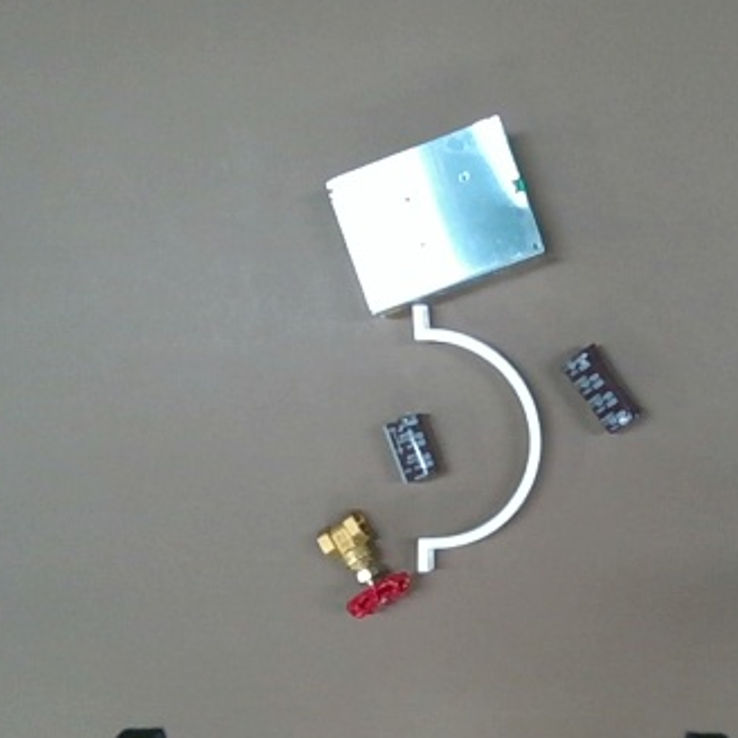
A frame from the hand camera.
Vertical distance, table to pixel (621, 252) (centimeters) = 0.0
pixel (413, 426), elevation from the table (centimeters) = 1.9
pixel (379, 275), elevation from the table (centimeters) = 3.8
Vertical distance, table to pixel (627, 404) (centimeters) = 2.3
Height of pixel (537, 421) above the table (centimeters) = 2.1
